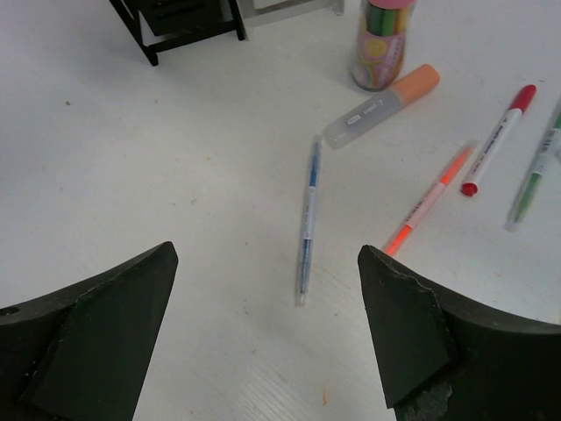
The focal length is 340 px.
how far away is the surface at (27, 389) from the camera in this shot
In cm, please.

It's 6.5 cm away.

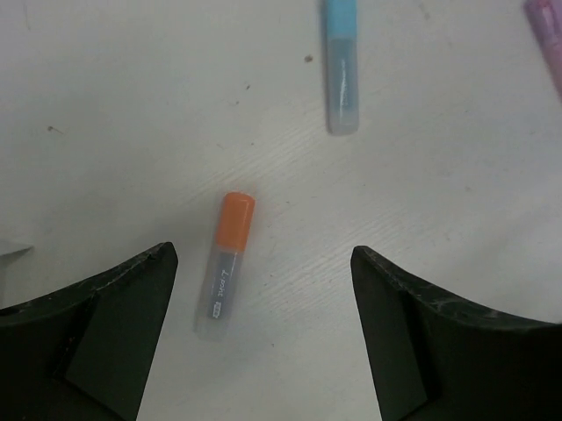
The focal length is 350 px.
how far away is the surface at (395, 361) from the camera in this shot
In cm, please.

It's 9.4 cm away.

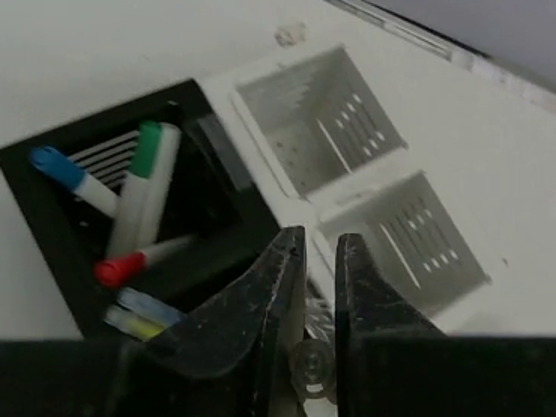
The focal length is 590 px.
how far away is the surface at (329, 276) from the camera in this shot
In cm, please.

It's 30.9 cm away.

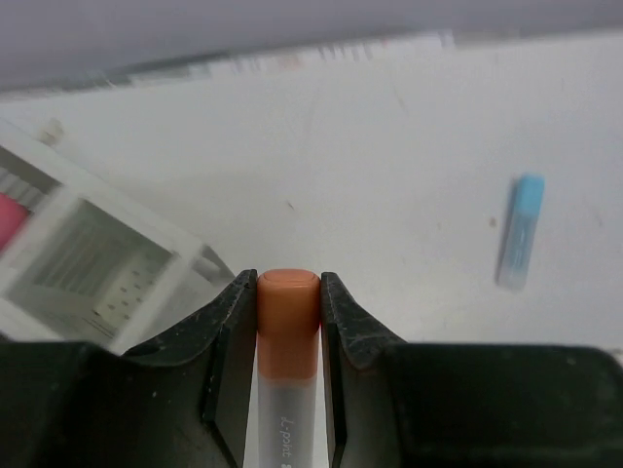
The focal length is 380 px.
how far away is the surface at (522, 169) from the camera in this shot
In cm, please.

It's 38.5 cm away.

